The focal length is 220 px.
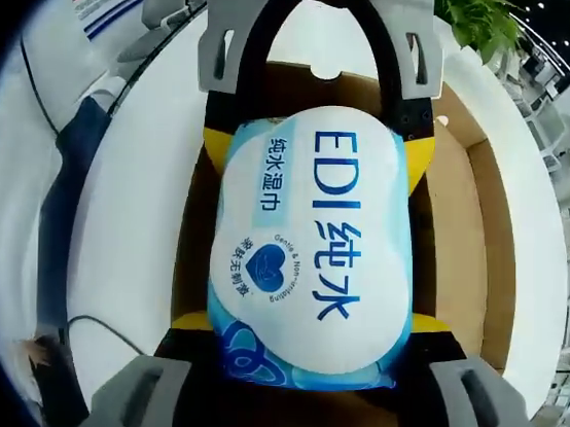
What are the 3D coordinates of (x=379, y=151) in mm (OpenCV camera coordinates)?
(39, -26, 83)

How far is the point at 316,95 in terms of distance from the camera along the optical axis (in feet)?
0.57

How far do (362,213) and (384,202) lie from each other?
0.01 meters

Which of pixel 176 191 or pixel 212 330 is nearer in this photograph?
pixel 212 330

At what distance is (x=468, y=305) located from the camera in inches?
4.89

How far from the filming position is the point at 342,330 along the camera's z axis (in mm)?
60

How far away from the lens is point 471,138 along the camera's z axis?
7.49 inches

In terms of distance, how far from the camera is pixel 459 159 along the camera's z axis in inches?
6.96

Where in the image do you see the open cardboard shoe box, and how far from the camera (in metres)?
(468, 234), 0.146 metres

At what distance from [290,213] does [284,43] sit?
402 millimetres

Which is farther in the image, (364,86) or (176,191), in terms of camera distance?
(176,191)

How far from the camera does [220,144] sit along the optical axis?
11.5 centimetres

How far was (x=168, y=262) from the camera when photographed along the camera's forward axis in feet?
0.63

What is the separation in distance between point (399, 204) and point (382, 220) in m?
0.01

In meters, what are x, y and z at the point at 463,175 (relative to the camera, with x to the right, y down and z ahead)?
(0.189, -0.042, 0.171)

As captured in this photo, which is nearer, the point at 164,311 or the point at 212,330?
the point at 212,330

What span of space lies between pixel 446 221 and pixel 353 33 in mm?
492

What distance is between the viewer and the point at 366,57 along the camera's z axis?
0.32 m
